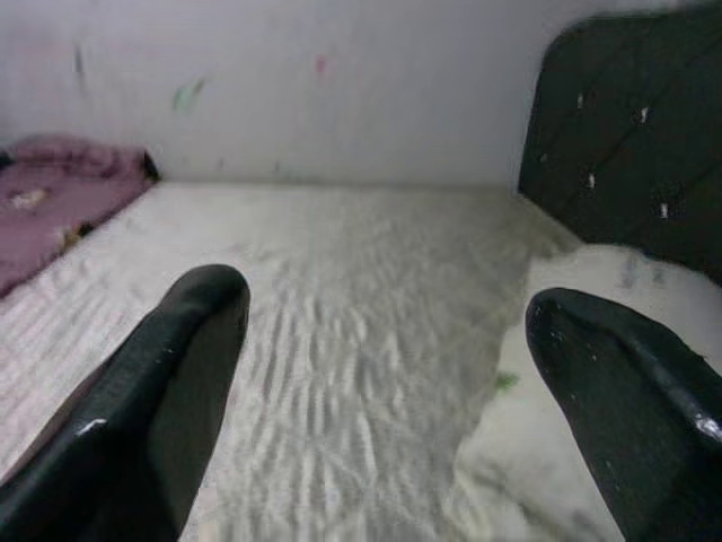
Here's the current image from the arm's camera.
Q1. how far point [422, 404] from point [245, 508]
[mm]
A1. As the crow flies, point [422, 404] to point [245, 508] is 273 mm.

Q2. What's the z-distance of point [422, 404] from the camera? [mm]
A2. Seen from the camera, point [422, 404] lies at a depth of 651 mm.

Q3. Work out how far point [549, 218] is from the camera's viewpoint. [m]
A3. The camera is separated from point [549, 218] by 1.368 m.

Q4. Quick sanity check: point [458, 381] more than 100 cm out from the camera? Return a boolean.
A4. false

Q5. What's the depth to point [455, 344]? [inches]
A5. Point [455, 344] has a depth from the camera of 31.0 in.

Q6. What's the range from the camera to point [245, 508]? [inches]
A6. The estimated depth of point [245, 508] from the camera is 19.5 in.

